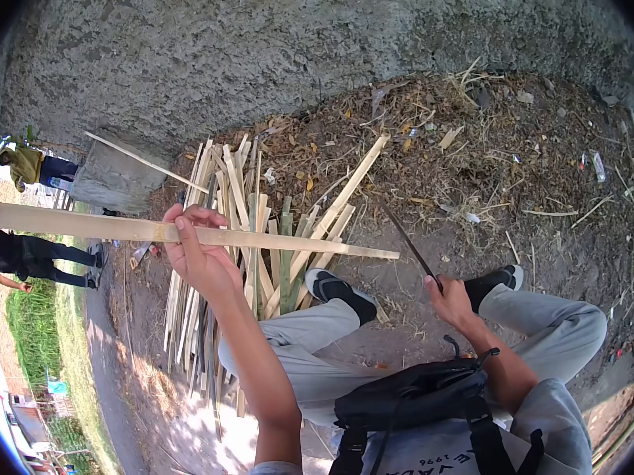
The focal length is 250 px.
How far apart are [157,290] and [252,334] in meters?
1.330

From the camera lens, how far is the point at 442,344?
638 millimetres

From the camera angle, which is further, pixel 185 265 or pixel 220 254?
pixel 220 254

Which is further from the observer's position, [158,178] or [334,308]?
[158,178]

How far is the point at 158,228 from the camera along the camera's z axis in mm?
243

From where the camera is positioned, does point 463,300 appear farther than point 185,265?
Yes

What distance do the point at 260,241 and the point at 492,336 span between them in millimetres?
453

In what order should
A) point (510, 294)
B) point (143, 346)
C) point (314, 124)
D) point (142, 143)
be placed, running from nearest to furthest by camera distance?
1. point (510, 294)
2. point (314, 124)
3. point (142, 143)
4. point (143, 346)

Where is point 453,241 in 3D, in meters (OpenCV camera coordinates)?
(0.432, 0.014, 0.692)

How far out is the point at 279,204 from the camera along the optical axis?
0.937 meters

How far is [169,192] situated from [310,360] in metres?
1.214

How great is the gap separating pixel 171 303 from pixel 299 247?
3.468ft

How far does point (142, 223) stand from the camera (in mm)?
230

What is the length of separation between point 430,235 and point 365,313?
323 mm

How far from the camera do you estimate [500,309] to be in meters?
0.460

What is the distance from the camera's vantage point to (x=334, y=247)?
20.33 inches

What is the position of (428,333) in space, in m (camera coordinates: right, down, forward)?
(0.347, 0.301, 0.664)

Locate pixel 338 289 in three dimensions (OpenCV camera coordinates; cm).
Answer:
(6.8, 16.3, 75.4)

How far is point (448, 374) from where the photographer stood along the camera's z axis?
0.258m

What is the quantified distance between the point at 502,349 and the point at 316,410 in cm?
38.5

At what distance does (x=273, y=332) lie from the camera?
51.0cm

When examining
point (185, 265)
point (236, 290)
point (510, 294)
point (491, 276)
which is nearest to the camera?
point (185, 265)

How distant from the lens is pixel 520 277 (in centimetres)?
55.8
